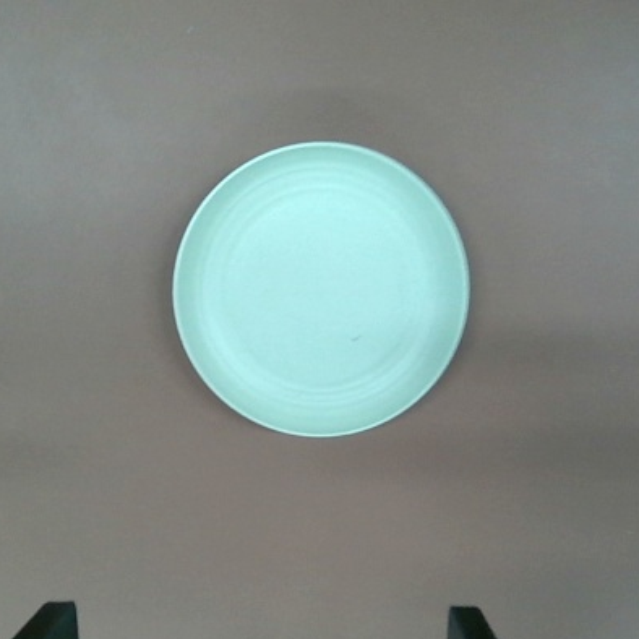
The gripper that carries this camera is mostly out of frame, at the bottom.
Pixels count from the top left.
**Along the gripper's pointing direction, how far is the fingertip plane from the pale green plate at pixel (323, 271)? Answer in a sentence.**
In the gripper's forward direction, the gap from the tips to the pale green plate at pixel (323, 271) measures 346 millimetres.

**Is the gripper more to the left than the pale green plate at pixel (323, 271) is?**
yes

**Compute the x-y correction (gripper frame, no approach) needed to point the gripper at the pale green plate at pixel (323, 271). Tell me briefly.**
Shift 24 millimetres right and 115 millimetres up.

